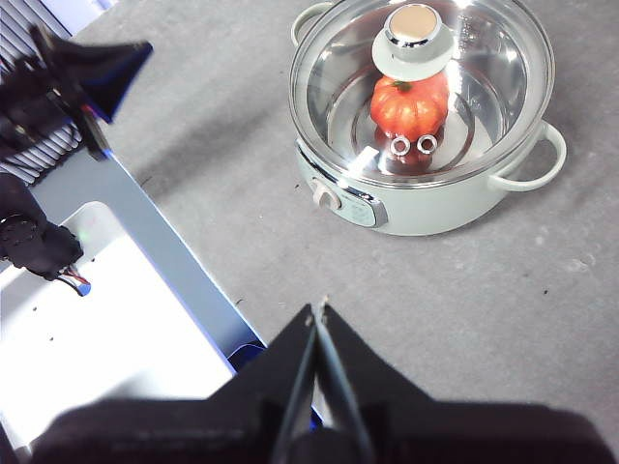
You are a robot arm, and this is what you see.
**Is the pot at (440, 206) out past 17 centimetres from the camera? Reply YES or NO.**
YES

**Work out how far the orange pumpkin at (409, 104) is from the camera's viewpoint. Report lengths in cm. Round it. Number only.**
43

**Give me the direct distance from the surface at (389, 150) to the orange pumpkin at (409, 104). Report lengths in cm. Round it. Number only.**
8

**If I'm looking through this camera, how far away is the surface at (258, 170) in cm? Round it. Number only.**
57

